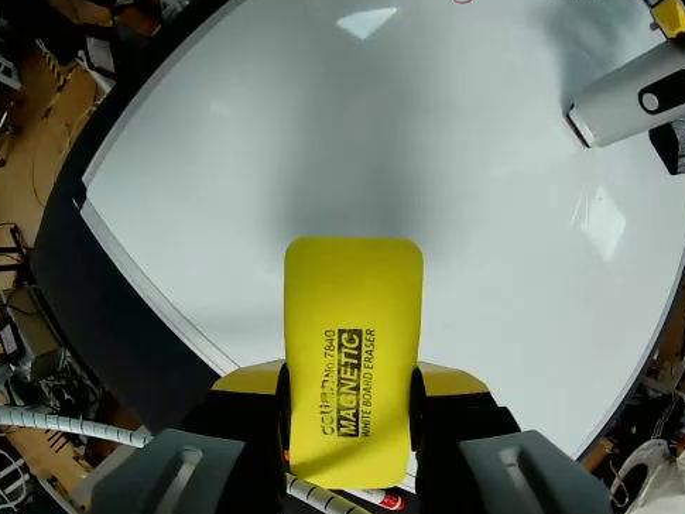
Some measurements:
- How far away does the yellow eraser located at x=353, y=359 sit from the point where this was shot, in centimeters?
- Roughly 9.4 centimeters.
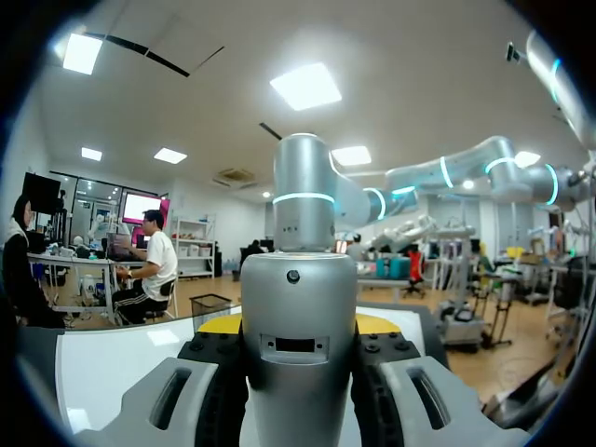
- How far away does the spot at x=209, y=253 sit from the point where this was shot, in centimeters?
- Roughly 474.6 centimeters.
